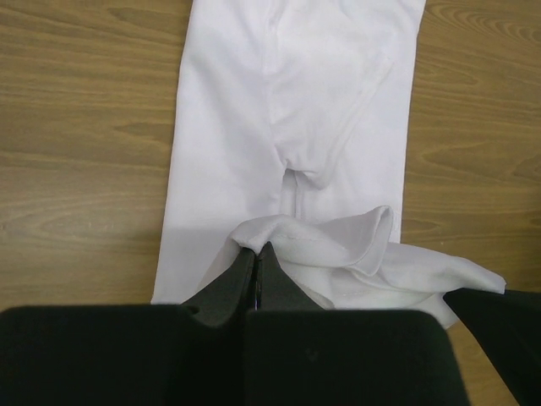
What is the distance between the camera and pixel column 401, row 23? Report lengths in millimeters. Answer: 348 millimeters.
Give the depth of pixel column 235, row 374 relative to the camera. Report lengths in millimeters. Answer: 58 millimeters.
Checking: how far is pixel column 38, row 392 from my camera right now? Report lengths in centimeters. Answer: 2.9 centimeters.
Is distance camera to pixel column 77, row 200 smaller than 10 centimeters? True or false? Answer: False.
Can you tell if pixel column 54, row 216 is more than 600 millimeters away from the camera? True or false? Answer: False.
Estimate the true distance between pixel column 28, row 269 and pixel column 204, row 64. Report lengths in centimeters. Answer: 20.5 centimeters.
